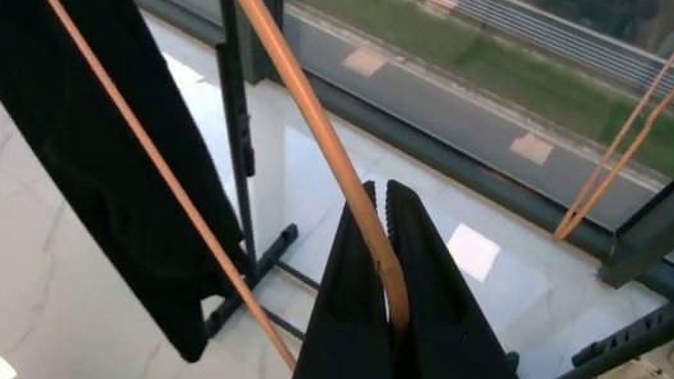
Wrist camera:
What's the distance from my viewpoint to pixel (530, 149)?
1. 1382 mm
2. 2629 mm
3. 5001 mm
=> 1. 1382 mm
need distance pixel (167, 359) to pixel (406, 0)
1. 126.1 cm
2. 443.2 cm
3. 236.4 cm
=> 1. 126.1 cm
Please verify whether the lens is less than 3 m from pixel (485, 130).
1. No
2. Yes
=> 2. Yes
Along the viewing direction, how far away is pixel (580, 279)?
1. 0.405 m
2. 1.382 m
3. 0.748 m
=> 2. 1.382 m
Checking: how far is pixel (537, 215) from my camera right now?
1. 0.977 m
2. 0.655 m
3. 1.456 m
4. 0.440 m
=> 3. 1.456 m
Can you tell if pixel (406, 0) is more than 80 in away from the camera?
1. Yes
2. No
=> 2. No
